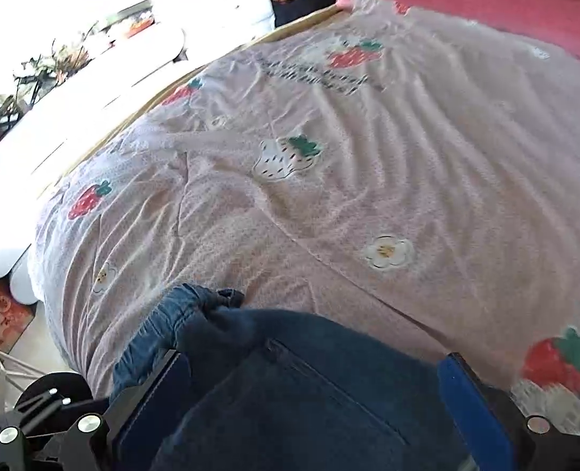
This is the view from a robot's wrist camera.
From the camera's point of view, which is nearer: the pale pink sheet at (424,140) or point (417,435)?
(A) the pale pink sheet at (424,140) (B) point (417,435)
(B)
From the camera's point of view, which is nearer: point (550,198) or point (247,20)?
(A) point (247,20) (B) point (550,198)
(B)
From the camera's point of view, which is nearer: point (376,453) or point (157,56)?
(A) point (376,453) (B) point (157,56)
(A)
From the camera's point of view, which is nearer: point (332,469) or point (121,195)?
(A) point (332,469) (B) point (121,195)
(A)
